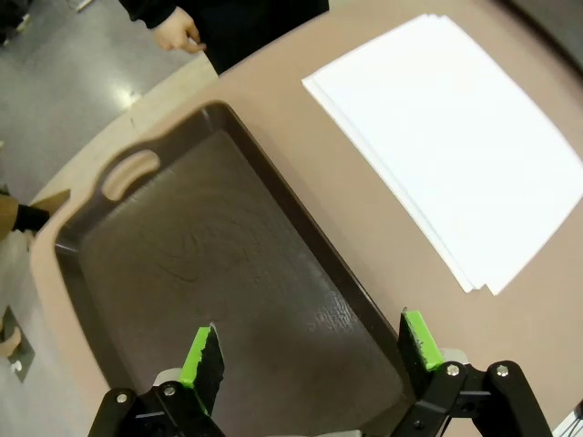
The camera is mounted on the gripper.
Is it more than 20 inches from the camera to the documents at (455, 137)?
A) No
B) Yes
A)
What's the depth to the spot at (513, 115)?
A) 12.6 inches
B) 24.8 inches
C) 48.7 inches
A)
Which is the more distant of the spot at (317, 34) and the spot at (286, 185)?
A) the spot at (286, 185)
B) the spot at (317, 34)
B)
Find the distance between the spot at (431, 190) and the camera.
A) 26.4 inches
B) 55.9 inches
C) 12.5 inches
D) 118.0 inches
C)
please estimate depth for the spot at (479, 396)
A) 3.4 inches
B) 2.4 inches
A)
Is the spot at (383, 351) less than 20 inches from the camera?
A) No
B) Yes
B)
